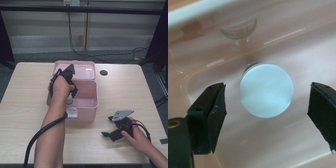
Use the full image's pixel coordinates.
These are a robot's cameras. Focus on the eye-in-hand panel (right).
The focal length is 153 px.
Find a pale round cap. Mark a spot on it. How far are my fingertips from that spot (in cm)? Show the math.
Where the fingertips would meet: at (265, 94), depth ≈ 11.4 cm
Pale round cap: at (266, 90), depth ≈ 10.9 cm
Ahead = object depth - fingertip depth = 10.9 - 11.4 = -0.5 cm
Right of the fingertips ≈ 0.0 cm
Down from the fingertips ≈ -0.3 cm
Distance = √(ahead² + right² + down²) = √((-0.5)² + 0.0² + (-0.3)²) = 0.6 cm
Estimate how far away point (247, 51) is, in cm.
15.7
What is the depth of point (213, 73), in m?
0.16
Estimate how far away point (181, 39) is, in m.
0.15
